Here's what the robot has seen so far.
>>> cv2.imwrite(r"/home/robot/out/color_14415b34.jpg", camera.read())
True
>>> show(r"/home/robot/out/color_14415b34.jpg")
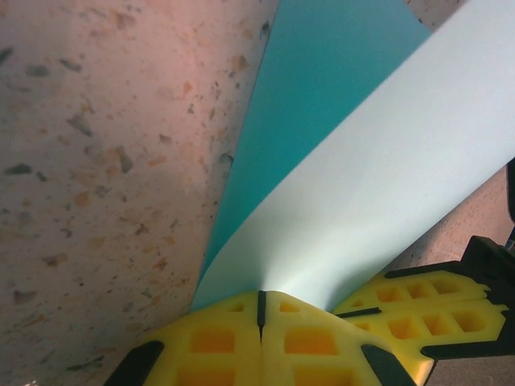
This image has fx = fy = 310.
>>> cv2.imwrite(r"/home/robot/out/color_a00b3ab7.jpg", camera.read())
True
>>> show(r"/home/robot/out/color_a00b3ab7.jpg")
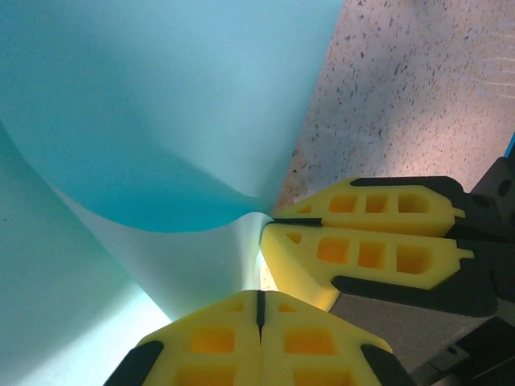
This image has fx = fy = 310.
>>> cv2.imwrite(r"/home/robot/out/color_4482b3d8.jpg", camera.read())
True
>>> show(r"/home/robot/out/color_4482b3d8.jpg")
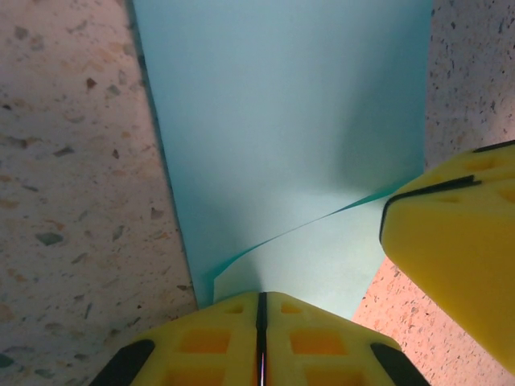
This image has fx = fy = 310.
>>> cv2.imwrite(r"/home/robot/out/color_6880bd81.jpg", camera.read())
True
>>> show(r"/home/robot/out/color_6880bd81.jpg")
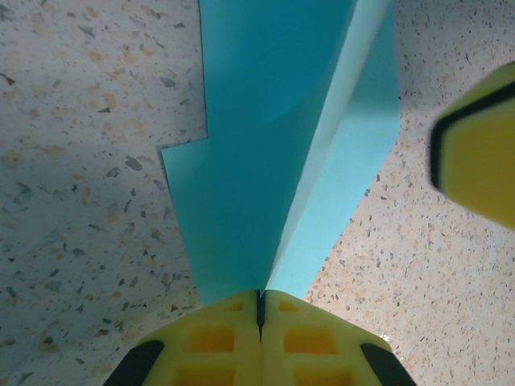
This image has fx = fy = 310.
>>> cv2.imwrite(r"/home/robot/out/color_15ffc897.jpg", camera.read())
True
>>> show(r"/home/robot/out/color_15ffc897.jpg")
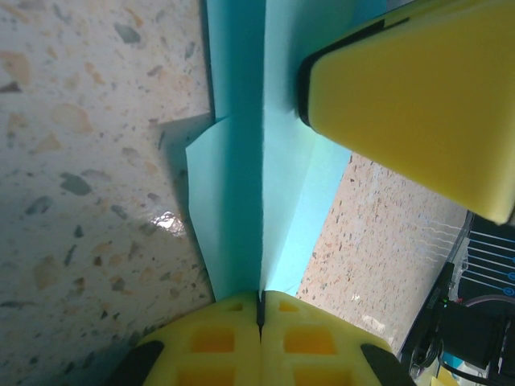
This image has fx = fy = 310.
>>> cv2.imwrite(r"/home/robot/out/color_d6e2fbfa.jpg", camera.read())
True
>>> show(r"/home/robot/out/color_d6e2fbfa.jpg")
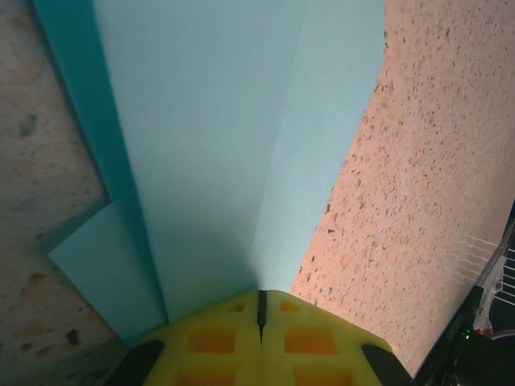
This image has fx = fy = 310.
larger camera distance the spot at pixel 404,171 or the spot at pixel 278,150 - The spot at pixel 404,171
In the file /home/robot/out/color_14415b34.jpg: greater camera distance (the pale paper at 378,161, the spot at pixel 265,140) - The pale paper at 378,161
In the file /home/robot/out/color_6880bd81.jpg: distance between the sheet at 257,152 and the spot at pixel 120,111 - 0.045 m
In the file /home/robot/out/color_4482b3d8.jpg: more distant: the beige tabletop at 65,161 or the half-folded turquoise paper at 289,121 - The half-folded turquoise paper
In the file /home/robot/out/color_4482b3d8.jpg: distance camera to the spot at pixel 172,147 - 0.071 m
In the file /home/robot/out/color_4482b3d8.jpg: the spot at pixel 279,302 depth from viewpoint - 0.081 m
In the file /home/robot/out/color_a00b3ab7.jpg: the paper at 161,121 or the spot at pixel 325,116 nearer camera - The paper at 161,121
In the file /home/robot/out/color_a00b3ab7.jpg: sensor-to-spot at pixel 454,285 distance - 0.081 m
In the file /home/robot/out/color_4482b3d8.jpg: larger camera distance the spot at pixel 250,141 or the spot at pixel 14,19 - The spot at pixel 250,141
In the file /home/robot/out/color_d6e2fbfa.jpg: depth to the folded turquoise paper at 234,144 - 0.072 m
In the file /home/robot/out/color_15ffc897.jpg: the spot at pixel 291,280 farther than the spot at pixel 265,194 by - 0.031 m
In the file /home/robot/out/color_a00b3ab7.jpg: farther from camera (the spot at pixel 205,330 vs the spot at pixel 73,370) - The spot at pixel 73,370
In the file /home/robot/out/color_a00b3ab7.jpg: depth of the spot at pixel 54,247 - 0.077 m
